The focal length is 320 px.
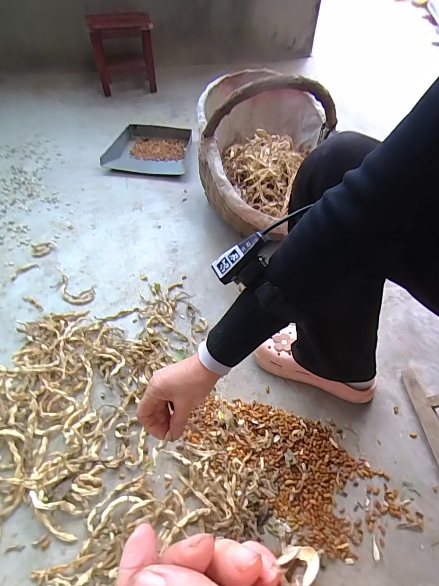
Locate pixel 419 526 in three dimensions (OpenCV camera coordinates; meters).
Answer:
(0.334, 0.390, 0.535)

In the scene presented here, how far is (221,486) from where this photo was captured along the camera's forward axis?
0.561 m

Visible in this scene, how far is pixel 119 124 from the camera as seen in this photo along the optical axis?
1.337 meters

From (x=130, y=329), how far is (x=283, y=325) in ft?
1.598

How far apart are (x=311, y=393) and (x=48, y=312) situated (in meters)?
0.649

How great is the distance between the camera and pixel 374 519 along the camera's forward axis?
1.776 ft

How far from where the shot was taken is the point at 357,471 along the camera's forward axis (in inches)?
22.93

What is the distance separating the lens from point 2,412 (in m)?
0.631

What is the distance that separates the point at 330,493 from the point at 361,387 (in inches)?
7.82

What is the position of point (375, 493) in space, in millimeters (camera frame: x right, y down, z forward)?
(275, 353, 563)

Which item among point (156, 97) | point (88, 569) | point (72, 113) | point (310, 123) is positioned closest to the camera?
point (88, 569)

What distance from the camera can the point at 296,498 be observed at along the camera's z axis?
1.823ft

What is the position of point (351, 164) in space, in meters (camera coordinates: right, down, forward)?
(0.154, -0.150, 0.373)

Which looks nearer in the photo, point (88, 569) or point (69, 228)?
point (88, 569)

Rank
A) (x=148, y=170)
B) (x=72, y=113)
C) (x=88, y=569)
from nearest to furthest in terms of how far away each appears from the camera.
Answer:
(x=88, y=569) < (x=148, y=170) < (x=72, y=113)

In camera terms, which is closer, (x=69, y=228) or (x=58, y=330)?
(x=58, y=330)

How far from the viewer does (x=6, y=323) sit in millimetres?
771

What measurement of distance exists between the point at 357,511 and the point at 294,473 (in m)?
0.116

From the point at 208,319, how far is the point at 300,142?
0.643m

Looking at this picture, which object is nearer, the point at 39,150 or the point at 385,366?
the point at 385,366

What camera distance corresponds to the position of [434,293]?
42.5 cm

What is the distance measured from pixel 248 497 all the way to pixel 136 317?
447 millimetres

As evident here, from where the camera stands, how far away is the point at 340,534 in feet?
1.734
